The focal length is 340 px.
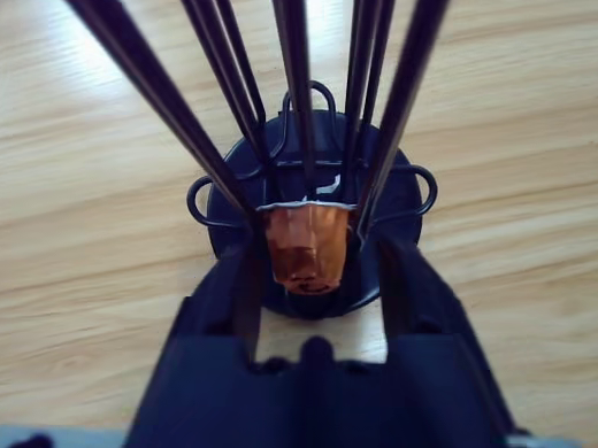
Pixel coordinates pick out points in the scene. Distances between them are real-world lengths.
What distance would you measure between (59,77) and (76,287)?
12.7cm

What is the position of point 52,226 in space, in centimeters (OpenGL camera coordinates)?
(-13.4, -0.2, -19.2)

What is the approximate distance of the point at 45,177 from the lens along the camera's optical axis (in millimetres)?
200

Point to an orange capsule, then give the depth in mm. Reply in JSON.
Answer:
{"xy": [306, 247], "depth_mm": 104}

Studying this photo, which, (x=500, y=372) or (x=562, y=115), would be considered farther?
(x=562, y=115)

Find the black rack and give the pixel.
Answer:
(239, 170)

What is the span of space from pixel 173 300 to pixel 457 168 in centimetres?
16.6

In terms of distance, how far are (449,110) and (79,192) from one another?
0.209 meters

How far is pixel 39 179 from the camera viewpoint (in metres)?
0.200

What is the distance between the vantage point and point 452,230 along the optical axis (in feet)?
0.577

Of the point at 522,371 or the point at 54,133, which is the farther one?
the point at 54,133

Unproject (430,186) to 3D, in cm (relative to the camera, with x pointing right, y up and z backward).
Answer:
(6.3, 1.8, -16.3)

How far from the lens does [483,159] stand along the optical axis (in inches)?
7.27

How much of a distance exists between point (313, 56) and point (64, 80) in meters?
0.147

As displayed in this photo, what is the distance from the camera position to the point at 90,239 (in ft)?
0.620

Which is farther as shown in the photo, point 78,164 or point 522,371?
point 78,164

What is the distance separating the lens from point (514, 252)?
0.560ft

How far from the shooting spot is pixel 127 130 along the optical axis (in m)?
0.203

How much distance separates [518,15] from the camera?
0.674ft
